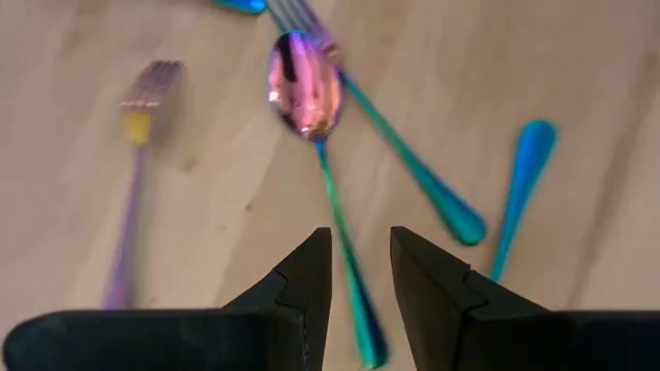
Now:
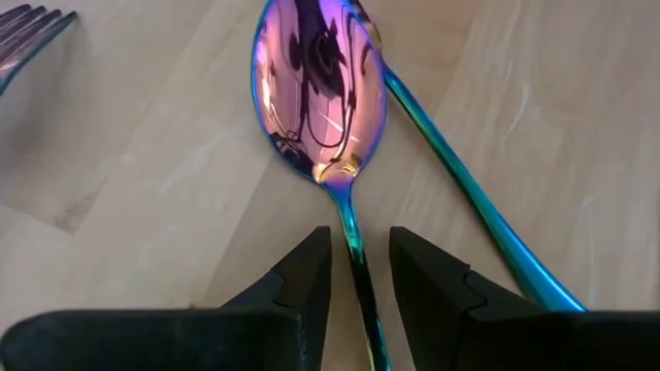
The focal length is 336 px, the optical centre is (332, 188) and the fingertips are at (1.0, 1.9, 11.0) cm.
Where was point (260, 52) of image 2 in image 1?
[270, 76]
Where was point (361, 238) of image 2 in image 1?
[332, 170]
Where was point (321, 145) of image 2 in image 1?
[303, 117]
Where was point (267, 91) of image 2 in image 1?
[275, 95]
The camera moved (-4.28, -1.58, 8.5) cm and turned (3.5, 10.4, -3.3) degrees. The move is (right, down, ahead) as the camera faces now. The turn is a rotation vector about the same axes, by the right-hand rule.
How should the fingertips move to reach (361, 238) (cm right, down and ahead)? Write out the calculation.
In image 1: (332, 170)
Lens distortion: small
Corrected for the turn = (332, 170) rotated by (-3.5, -10.4, 3.3) degrees = (271, 189)
Shift in x = 271 - 361 = -90 px
Pixels from centre = 271 - 332 = -61 px
Depth = (focal length * move right - pixels from centre * move ahead) / shift = (336 * (-4.28) - (-61) * 8.5) / (-90) = (-1438.08 - (-518.5)) / (-90) = -919.58 / (-90) = 10.2 cm
Right of the camera = (x - centre x) * depth / focal length = (361 - 332) * 10.2 / 336 = 0.9 cm
Down from the camera = (y - centre y) * depth / focal length = (238 - 188) * 10.2 / 336 = 1.5 cm
Offset = (right, down, depth) - fingertips = (0.9, 1.5, 10.2) - (1.0, 1.9, 11.0) = (-0.1, -0.4, -0.8) cm
Is that point where the fingertips would close? yes
